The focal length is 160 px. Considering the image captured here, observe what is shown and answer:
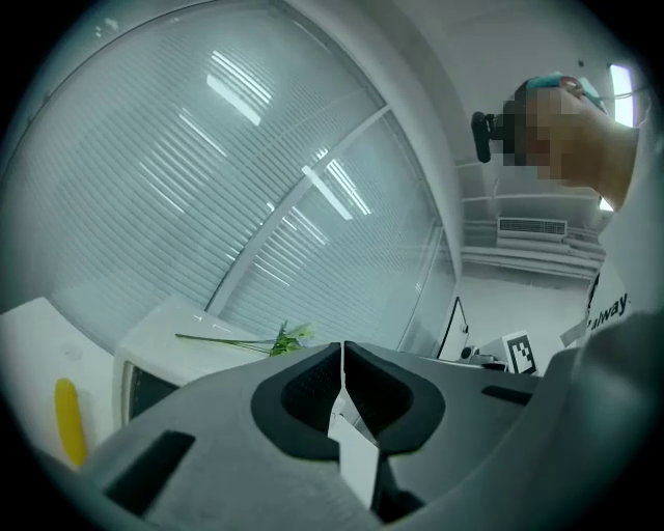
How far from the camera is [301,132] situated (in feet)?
1.650

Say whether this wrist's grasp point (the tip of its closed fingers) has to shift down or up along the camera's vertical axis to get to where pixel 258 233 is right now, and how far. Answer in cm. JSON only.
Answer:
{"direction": "up", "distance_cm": 15.5}

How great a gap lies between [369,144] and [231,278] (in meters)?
0.918

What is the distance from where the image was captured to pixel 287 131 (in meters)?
0.472

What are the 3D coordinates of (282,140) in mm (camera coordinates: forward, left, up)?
(468, 194, 458)

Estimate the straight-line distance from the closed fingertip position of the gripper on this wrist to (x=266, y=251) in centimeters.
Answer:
46.0

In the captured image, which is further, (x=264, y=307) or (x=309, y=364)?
(x=264, y=307)

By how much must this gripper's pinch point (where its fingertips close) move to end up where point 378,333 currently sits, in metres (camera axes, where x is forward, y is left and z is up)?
(0.811, -0.258, -0.376)

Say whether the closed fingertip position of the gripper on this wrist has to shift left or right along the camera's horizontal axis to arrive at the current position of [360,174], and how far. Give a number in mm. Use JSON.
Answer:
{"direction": "right", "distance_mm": 114}

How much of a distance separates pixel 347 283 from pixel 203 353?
1.938 feet

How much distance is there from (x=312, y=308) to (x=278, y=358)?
1.839ft

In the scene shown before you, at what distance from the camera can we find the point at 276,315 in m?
0.531

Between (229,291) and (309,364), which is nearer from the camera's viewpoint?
(309,364)

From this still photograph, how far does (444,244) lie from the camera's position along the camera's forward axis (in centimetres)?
152.2

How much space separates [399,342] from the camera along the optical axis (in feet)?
3.682

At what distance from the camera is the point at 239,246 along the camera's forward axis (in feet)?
1.436

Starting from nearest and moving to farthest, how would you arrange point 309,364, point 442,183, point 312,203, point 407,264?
point 309,364 < point 312,203 < point 407,264 < point 442,183

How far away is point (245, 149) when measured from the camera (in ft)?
1.322

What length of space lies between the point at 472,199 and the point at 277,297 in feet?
9.698

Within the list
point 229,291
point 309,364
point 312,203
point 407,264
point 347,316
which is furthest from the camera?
point 407,264

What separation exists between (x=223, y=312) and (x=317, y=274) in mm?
364

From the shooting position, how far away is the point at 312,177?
55.8 centimetres

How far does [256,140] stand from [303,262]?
1.548ft

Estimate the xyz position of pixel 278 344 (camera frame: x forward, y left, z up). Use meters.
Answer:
(0.347, 0.140, -0.196)

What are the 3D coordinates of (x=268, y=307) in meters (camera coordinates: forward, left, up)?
(0.510, 0.235, -0.147)

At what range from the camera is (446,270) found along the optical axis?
1.647 m

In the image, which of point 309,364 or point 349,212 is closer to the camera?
point 309,364
